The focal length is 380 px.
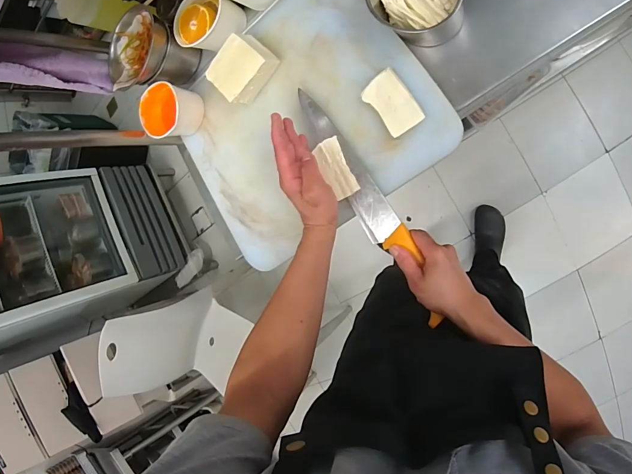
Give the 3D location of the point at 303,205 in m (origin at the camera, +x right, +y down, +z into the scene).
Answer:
(-0.015, -0.038, 0.455)

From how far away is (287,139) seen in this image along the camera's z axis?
48.7cm

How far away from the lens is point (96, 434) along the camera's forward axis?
0.962 m

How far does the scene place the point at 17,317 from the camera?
98.4 centimetres

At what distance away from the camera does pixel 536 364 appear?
0.290m

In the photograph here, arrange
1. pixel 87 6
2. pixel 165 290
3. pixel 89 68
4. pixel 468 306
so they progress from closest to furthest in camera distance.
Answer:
pixel 468 306 → pixel 87 6 → pixel 89 68 → pixel 165 290

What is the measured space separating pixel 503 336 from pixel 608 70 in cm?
114.3

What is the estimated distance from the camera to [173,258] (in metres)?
1.532

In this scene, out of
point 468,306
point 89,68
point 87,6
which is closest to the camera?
point 468,306

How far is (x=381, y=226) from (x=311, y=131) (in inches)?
6.41

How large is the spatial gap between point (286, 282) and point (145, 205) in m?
1.282

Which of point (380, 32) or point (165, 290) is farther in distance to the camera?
point (165, 290)

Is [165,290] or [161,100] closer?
[161,100]

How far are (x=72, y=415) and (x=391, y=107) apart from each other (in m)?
1.298

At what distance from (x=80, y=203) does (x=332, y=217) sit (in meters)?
1.374

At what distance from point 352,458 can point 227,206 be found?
1.523 ft

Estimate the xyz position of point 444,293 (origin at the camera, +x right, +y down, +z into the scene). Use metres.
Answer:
(0.152, 0.066, 0.421)

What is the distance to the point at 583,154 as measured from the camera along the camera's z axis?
101.5 cm

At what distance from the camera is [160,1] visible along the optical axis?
53.2 cm

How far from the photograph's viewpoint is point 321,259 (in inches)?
18.30

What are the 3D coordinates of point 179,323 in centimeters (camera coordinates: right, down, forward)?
(-45.9, 29.5, 118.4)

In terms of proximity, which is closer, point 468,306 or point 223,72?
point 468,306

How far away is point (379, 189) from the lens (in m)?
0.490
